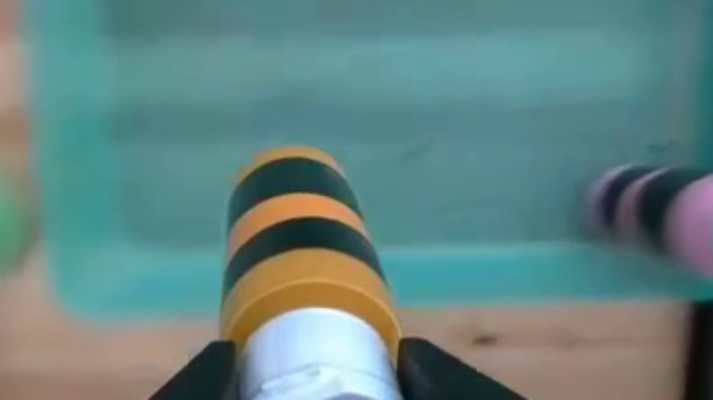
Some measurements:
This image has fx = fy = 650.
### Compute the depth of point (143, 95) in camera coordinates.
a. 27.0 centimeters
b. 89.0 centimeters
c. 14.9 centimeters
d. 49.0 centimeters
a.

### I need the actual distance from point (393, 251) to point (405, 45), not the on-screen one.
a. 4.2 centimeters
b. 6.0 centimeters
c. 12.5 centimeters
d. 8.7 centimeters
d.

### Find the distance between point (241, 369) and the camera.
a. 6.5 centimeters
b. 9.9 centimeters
b.

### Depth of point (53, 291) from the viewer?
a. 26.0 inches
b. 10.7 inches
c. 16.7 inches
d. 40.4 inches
b.

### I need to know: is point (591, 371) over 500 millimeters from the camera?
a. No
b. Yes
a.

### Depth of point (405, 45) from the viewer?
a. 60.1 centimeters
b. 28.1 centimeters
b.

